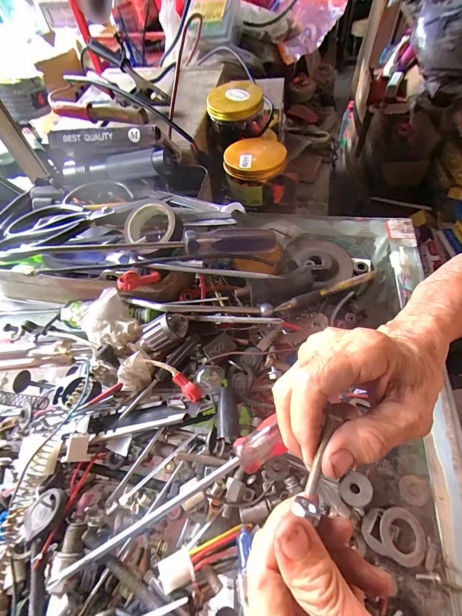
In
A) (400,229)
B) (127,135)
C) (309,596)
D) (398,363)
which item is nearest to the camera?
(309,596)

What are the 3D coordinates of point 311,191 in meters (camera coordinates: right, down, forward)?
(0.170, -0.246, 0.606)

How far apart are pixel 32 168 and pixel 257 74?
23.50 inches

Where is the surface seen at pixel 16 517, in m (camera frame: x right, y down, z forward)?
(-0.164, 0.160, 0.220)

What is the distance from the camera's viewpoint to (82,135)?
0.34 metres

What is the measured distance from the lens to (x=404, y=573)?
199mm

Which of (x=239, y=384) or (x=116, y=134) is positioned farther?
(x=116, y=134)

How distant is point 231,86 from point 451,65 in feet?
5.60

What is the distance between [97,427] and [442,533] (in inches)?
11.13

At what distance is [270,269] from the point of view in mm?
304

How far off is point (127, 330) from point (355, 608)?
0.23 metres

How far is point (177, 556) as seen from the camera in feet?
0.66

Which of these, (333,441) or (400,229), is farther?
(400,229)

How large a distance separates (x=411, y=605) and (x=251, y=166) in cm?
43.2

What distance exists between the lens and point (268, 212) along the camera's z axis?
410mm

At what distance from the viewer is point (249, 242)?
288 mm

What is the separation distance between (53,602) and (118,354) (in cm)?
17.0

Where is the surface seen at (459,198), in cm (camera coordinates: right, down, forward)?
(88.5, -42.5, 111.9)

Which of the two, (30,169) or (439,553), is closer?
(439,553)

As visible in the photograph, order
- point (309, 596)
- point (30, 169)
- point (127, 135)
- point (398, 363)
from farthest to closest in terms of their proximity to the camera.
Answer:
point (30, 169), point (127, 135), point (398, 363), point (309, 596)

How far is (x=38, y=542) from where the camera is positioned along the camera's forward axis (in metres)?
0.21

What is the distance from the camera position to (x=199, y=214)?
314 millimetres

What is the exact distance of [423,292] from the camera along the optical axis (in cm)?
27.2
